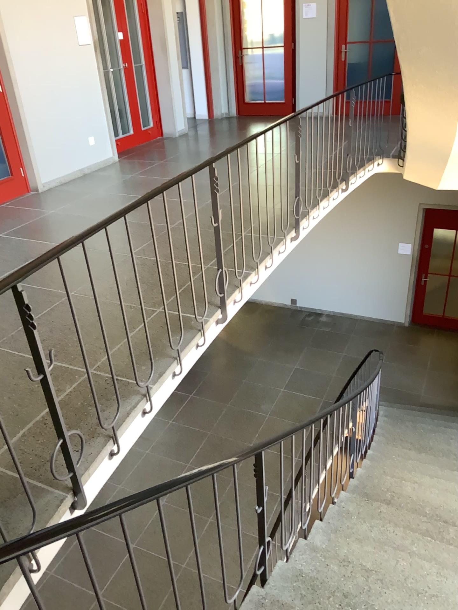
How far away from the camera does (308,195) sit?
14.7 feet

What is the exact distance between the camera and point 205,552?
194 centimetres

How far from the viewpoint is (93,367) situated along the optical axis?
8.08 ft

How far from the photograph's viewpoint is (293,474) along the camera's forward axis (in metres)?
2.74

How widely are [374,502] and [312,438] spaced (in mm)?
1141

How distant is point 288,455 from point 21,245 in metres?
2.89

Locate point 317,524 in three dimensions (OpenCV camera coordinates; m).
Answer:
(0.57, 1.45, 3.24)

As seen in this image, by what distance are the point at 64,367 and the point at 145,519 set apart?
3.29 ft

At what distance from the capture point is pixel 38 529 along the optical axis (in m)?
1.65

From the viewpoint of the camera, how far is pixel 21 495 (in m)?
1.95

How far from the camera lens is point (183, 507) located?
1.82 metres

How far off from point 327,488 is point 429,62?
274 centimetres

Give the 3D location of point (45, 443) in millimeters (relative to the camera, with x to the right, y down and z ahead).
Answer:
(-764, 606, 2121)

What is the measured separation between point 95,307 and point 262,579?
1690 millimetres

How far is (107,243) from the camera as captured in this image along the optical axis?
2.14 metres

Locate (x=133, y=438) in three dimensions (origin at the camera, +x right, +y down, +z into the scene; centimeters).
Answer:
(-45, 66, 240)

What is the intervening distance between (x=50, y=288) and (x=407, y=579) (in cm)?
273

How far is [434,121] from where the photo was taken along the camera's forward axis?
11.9 feet
